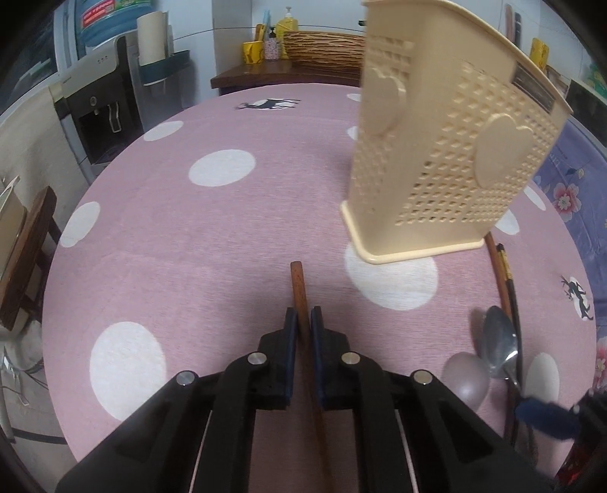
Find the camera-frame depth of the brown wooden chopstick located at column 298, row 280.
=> Close to 14.0 centimetres.
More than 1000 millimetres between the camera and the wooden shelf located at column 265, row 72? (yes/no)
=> no
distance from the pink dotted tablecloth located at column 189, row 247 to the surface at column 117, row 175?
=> Approximately 19.6 centimetres.
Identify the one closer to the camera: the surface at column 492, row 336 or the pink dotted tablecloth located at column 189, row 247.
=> The closer one is the surface at column 492, row 336.
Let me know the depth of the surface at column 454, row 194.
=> Close to 11.0 centimetres.
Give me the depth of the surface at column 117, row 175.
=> 21.7 centimetres, roughly.
